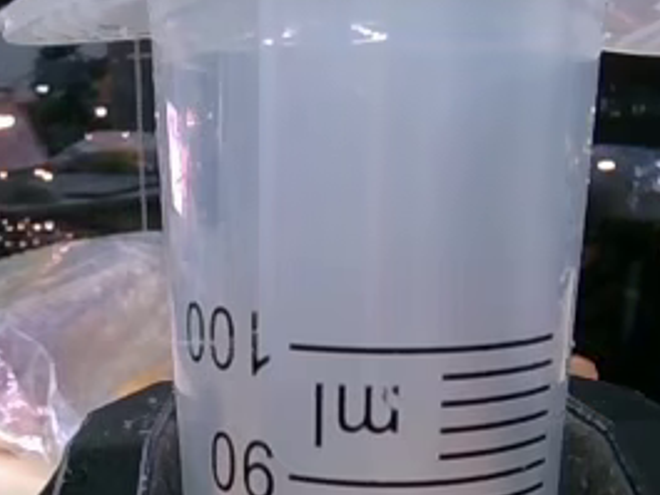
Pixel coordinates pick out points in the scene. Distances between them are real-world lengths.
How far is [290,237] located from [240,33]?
0.015m

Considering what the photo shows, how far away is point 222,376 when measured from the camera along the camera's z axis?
0.074m

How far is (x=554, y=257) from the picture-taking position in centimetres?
7.4

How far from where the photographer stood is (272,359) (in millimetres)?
72

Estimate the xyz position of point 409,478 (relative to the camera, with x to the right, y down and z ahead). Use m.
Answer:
(0.006, 0.017, 0.071)

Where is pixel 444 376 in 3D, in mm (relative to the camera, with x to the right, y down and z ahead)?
(8, 9, 70)

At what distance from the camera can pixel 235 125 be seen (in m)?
0.073

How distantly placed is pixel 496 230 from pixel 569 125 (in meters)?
0.010

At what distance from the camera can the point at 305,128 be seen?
0.071 metres

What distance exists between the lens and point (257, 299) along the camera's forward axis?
72 mm

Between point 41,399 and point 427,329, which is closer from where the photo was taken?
point 427,329

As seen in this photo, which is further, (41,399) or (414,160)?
(41,399)

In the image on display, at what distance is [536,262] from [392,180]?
0.040 ft

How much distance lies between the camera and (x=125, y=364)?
507 millimetres

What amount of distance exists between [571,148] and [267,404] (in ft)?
0.096

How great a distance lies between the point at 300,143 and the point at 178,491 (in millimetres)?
30

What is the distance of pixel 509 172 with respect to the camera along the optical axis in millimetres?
72

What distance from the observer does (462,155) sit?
71mm

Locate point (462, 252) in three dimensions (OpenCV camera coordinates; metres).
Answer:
(0.009, 0.001, 0.071)

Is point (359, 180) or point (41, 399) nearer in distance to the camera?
point (359, 180)
